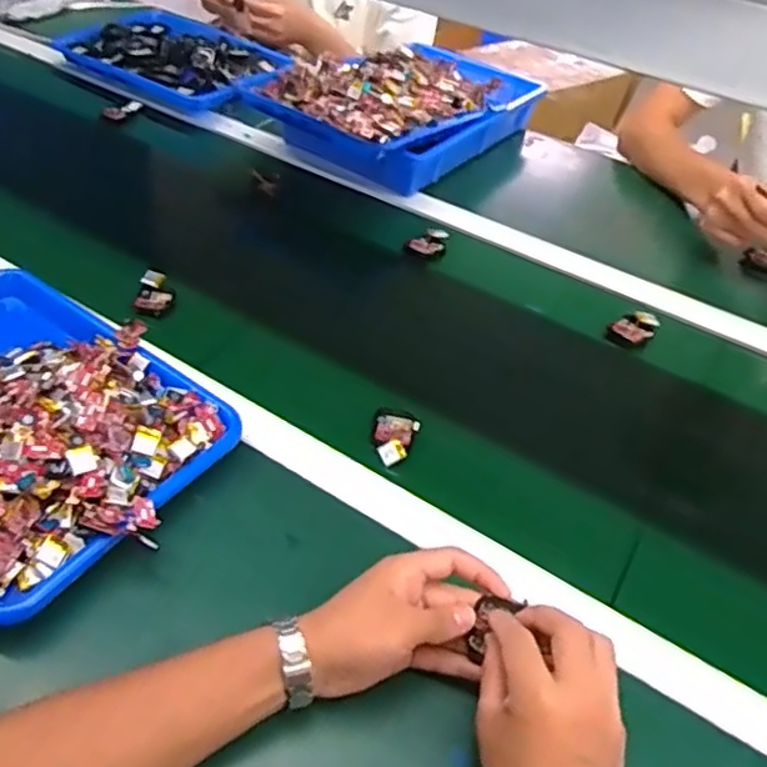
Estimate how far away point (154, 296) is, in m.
0.78
